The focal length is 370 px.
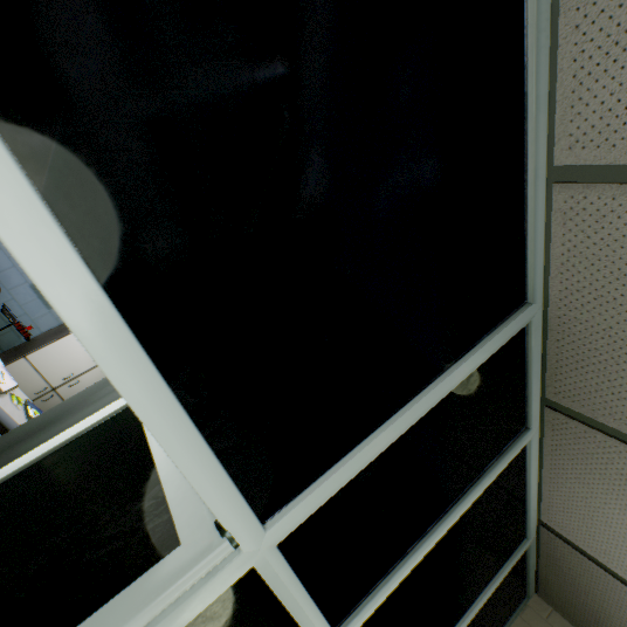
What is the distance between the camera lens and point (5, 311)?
5.00 m

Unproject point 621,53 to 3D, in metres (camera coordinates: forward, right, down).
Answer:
(0.88, 0.74, -0.62)

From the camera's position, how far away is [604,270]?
1.15 meters

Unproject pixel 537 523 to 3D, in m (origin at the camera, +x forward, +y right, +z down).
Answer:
(2.17, 1.34, 1.25)

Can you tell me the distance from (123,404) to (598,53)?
195cm

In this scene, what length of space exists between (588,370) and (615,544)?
3.36ft

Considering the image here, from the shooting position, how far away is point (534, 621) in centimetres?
251

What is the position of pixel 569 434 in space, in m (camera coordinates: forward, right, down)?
(1.61, 1.13, 0.54)

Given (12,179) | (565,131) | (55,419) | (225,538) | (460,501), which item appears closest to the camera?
(12,179)

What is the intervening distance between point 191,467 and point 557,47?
1.38 metres

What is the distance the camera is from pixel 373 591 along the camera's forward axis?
4.48 feet

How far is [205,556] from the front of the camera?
84cm

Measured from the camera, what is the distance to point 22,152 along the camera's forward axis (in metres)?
0.52

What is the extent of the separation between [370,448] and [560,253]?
0.91 m

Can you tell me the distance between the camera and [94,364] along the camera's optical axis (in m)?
5.51

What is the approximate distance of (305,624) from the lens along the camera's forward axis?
1153mm

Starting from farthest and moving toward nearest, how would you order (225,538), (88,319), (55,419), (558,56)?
(55,419) > (558,56) > (225,538) > (88,319)

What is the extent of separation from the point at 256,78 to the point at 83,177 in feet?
1.07

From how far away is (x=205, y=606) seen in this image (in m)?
0.90

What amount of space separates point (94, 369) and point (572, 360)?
589 centimetres

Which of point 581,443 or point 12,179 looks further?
point 581,443

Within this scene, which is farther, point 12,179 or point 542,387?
point 542,387

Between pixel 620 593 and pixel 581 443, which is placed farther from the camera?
pixel 620 593
